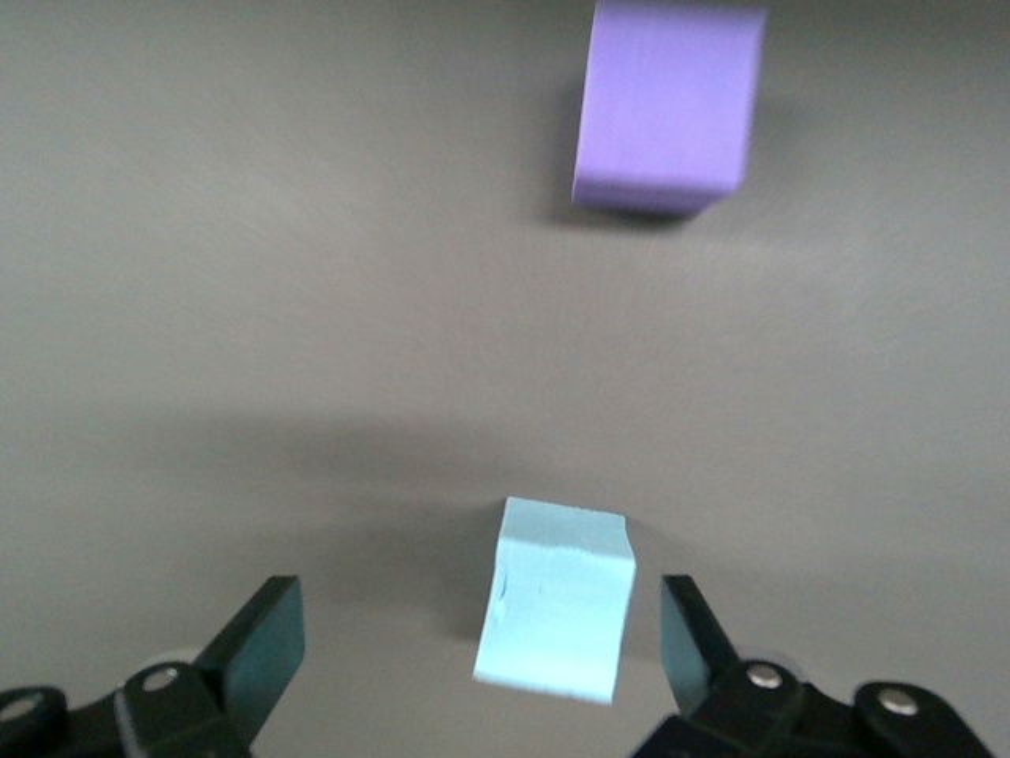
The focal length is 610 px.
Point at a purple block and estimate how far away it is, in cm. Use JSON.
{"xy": [669, 105], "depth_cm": 23.6}
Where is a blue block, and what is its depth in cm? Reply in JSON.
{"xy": [556, 615], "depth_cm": 23.8}
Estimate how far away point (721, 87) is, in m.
0.233
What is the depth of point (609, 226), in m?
0.293
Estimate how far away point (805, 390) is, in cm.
29.6
